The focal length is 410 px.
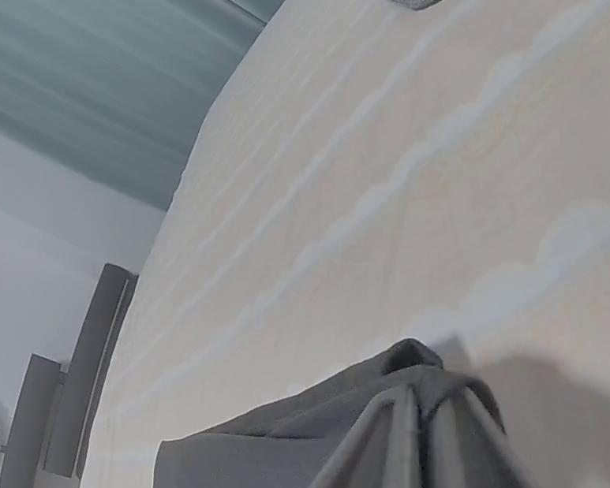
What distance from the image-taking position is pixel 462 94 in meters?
0.154

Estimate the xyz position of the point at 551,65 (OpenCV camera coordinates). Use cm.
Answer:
(8.2, -6.0, 11.3)

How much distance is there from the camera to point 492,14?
0.501 ft

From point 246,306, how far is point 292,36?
1.709ft

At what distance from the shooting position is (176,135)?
2077 millimetres

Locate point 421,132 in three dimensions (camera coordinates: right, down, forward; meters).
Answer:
(0.051, -0.049, 0.172)

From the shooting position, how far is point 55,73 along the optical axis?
72.51 inches

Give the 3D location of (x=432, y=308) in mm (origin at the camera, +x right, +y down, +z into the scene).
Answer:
(41, 22, 130)

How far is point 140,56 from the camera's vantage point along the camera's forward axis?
1694 mm

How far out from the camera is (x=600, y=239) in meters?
0.083

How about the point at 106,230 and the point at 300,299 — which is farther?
the point at 106,230

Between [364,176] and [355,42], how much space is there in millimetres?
165

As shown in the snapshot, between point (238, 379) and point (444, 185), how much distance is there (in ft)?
0.588

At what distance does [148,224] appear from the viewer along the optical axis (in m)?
2.629

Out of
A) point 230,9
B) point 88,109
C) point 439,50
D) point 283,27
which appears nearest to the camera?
point 439,50

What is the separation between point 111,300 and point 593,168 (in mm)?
2627

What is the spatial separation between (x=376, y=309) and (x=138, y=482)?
0.406 m

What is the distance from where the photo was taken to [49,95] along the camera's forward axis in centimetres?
197.0

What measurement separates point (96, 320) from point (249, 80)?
1.972 meters

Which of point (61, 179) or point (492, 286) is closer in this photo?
point (492, 286)

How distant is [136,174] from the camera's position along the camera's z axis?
2.413 meters

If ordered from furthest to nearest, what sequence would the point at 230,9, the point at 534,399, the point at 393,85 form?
the point at 230,9 > the point at 393,85 > the point at 534,399

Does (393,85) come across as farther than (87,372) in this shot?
No
